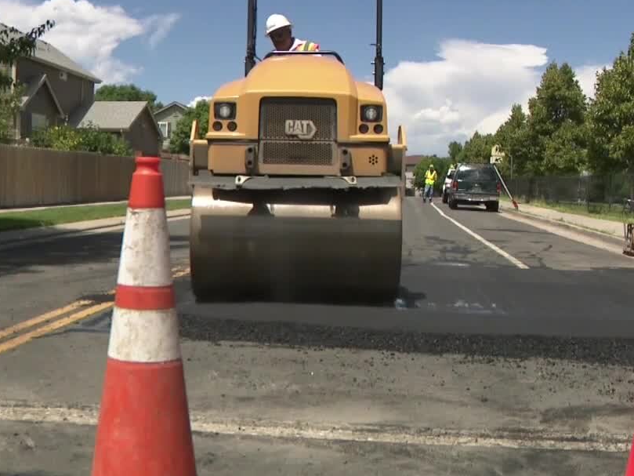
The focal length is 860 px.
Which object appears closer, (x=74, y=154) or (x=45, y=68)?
(x=74, y=154)

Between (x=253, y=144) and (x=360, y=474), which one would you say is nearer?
(x=360, y=474)

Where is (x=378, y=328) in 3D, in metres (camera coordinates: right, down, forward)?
(0.53, 0.77, 7.35)

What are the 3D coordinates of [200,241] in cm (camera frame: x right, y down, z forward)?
(-104, 3, 778)

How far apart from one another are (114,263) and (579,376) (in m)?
8.15

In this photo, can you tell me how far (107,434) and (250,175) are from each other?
5.02 m

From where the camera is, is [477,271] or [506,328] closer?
[506,328]

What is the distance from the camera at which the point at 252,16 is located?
9098 mm

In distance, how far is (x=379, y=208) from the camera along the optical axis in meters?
7.69

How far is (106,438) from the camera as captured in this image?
2.96 metres

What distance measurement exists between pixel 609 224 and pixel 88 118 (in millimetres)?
41540

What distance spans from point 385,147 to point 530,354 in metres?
2.43

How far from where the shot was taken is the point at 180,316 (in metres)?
7.64

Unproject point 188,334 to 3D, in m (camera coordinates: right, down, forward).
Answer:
(-1.02, 0.77, 6.90)

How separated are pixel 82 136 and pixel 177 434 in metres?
39.1

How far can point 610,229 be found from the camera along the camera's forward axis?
22758 mm

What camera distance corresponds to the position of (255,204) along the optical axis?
7.77 metres

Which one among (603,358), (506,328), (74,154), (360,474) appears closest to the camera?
(360,474)

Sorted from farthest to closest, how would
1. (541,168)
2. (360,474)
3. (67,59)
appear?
(67,59) > (541,168) > (360,474)

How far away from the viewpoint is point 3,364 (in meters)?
5.93

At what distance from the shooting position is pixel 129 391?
2955mm

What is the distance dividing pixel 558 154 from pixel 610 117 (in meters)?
13.8

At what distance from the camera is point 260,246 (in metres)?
7.73
